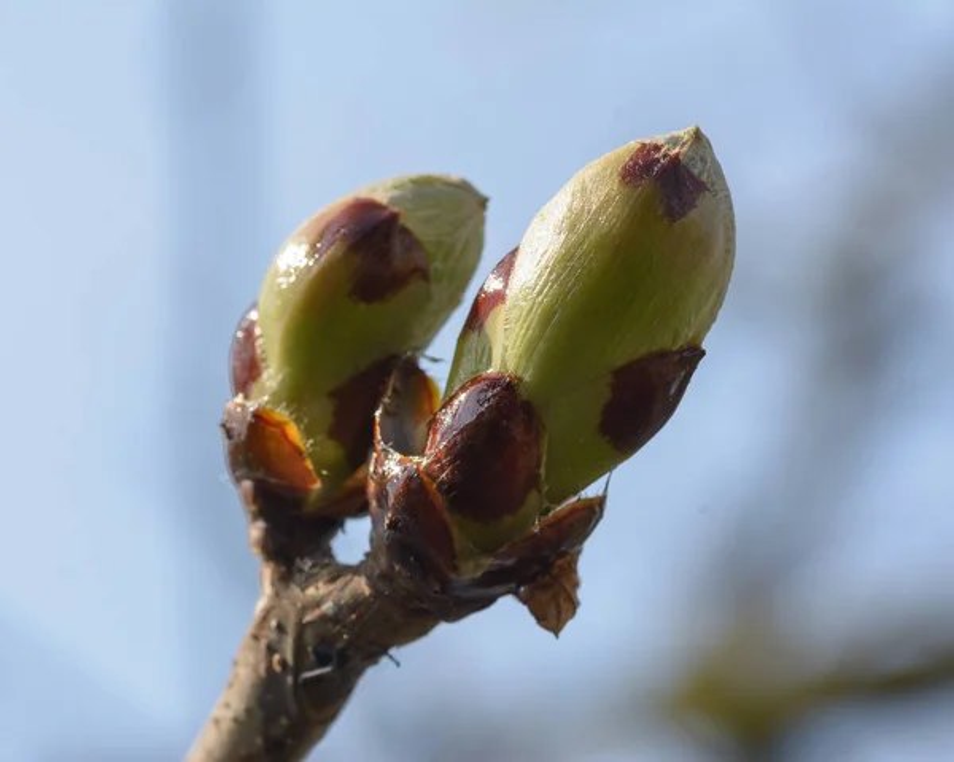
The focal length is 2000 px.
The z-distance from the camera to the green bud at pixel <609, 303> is 10.4 centimetres.
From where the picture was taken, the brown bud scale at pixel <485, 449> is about 10.7 centimetres away.
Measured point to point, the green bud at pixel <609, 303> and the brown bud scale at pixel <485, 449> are 1.1 centimetres apart.
